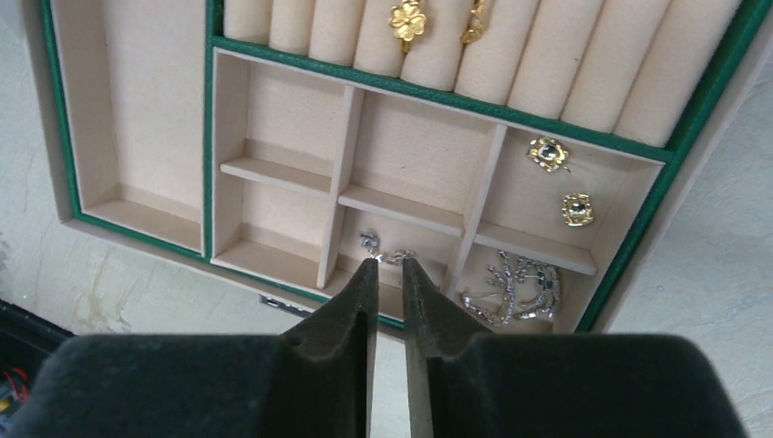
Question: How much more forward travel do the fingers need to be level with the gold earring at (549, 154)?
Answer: 0.018 m.

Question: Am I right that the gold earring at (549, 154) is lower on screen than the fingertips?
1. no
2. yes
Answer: 1.

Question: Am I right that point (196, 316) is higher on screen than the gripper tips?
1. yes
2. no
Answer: 2.

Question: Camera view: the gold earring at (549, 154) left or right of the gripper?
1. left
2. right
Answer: 2.

